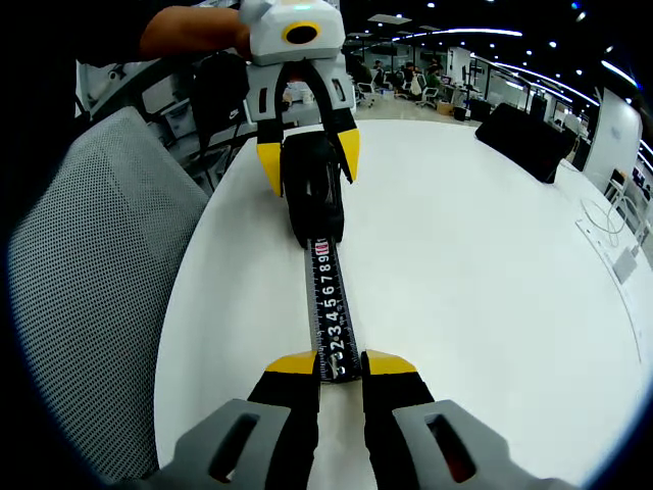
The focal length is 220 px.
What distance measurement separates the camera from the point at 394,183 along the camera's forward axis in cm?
25.7

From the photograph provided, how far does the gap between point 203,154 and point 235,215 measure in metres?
0.977

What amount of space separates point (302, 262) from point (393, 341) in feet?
0.317

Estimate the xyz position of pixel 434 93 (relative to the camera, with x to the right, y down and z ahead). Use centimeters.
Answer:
(205.2, -321.4, 324.3)

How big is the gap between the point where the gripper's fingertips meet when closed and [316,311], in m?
0.028

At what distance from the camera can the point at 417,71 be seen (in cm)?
322.8

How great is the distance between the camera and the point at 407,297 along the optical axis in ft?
0.499

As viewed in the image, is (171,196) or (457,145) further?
(457,145)

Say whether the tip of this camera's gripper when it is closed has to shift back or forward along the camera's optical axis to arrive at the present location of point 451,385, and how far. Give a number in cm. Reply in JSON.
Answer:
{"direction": "back", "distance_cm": 2.1}

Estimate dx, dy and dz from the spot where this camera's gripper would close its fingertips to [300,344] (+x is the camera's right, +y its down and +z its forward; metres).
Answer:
(-0.027, 0.001, 0.008)

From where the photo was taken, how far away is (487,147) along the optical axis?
0.367 metres

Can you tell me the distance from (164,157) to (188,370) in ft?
0.852

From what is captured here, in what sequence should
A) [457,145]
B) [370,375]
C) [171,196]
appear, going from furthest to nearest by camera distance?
[457,145] → [171,196] → [370,375]

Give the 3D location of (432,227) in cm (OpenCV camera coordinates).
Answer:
(9.7, -2.3, 20.0)

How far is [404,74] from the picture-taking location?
344.5cm

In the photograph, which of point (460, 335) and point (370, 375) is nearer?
point (370, 375)

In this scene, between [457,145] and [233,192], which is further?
[457,145]

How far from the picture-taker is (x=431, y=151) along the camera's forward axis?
329mm

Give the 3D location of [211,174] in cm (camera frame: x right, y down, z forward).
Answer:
(-75.6, -46.7, 112.4)

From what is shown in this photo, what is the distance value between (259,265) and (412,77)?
5218mm

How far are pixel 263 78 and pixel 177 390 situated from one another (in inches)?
10.50

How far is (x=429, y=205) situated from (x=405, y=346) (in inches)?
6.27

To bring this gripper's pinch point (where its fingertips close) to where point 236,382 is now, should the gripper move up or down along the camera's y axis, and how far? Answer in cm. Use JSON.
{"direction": "down", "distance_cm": 2.7}

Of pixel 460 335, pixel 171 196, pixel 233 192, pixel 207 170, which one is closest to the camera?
pixel 460 335

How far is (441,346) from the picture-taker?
0.405ft

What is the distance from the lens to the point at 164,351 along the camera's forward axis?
125mm

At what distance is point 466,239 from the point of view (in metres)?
0.186
